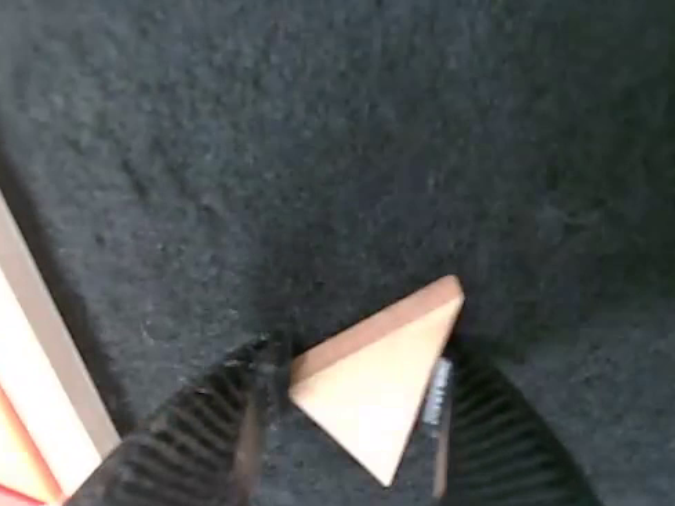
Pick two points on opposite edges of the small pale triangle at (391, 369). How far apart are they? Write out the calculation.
Actual size ≈ 2.1 cm
Edges: (322, 343), (430, 385)
Apparent size = sqrt((430 - 322)^2 + (385 - 343)^2) = 116 px
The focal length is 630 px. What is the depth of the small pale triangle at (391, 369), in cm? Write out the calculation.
Depth = focal length * actual size / apparent size = 630 * 2.1 / 116 = 11.4 cm
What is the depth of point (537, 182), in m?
0.094
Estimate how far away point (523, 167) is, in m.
0.093
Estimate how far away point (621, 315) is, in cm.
10.7
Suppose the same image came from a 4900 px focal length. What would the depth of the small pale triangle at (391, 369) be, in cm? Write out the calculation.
Depth = focal length * actual size / apparent size = 4900 * 2.1 / 116 = 88.7 cm
